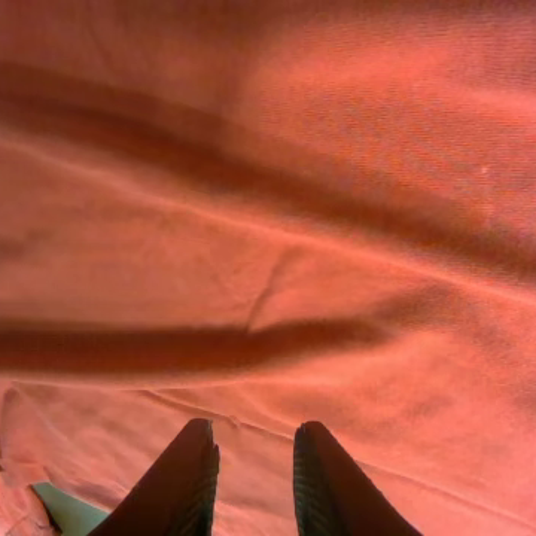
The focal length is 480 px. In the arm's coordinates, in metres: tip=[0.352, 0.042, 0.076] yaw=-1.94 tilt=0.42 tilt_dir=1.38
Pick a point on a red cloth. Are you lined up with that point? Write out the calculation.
Red cloth: at (262, 216)
Spot straight below the gripper: (357, 258)
Error right in the picture ≈ -0.035 m
Error up in the picture ≈ 0.010 m
Picture right, in the arm's axes = (cos(yaw), sin(yaw)) = (cos(-1.94), sin(-1.94)) = (-0.361, -0.933)
Picture up, in the arm's axes = (-sin(yaw), cos(yaw)) = (0.933, -0.361)
Move = error right * picture right + error up * picture up = -0.035 * (-0.361, -0.933) + 0.010 * (0.933, -0.361) = (0.022, 0.029) m
New position = tip + move = (0.352, 0.042) + (0.022, 0.029) = (0.374, 0.071) m
Length of the move = sqrt(0.022^2 + 0.029^2) = 0.036 m
Lined up (within 0.02 m)? 0.036 >= 0.02, so no
